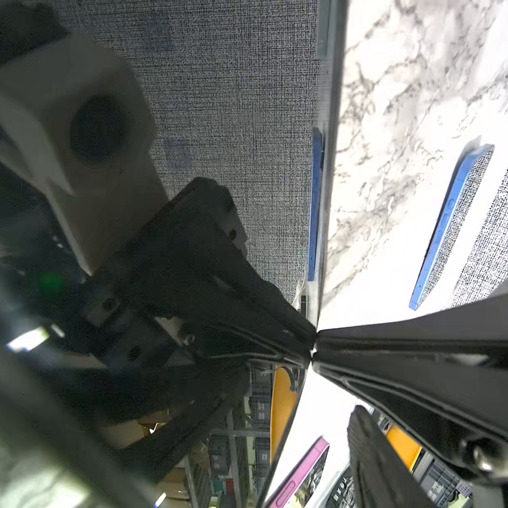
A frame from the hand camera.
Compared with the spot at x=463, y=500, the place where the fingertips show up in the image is higher.
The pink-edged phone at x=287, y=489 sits 3 cm from the gripper's fingertips.
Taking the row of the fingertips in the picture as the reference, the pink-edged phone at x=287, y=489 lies below it.
